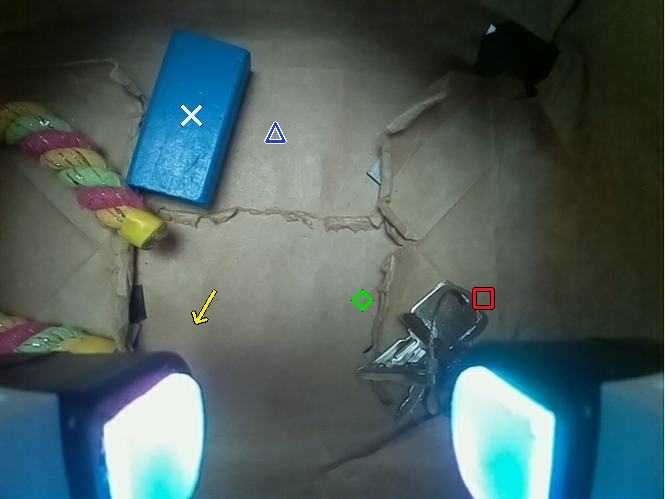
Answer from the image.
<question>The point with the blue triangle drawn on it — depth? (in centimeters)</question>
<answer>14.1 cm.</answer>
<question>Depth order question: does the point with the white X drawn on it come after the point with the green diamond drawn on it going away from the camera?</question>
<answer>Nope.</answer>
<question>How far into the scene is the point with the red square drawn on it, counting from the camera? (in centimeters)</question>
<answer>15.2 cm.</answer>
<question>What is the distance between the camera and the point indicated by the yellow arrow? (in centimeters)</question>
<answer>13.7 cm.</answer>
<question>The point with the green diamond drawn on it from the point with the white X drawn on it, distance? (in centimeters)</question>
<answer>9.9 cm.</answer>
